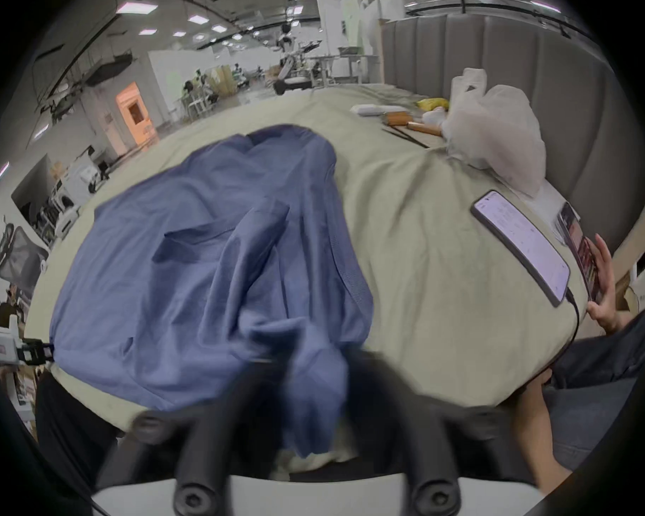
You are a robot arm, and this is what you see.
Let me know whether the spot at pixel (x=150, y=299) is farther from the camera than 310 millimetres. Reply YES or NO.
NO.

Let me know whether the spot at pixel (x=276, y=141) is farther from the camera than 200 millimetres. Reply YES or NO.
YES.

Let me know whether the spot at pixel (x=450, y=184) is farther from the camera than 310 millimetres. Reply YES or NO.
NO.

Let me know whether the spot at pixel (x=283, y=131) is farther from the camera than 100 millimetres. Reply YES or NO.
YES.

Let me know whether the spot at pixel (x=476, y=347) is farther from the camera than 80 millimetres. Reply YES or NO.
YES.

